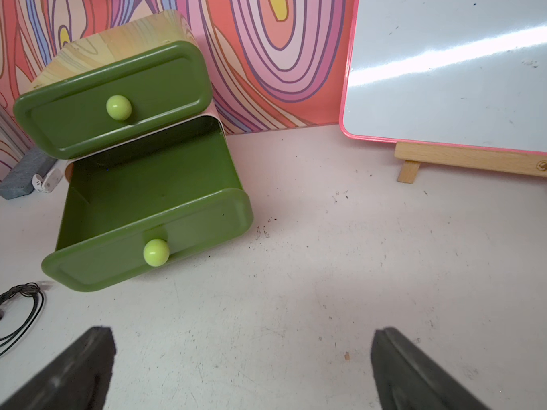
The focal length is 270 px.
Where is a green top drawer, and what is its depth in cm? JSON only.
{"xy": [162, 79], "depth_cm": 29.7}
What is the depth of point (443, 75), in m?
0.322
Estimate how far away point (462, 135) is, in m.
0.321
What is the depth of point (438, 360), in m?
0.231
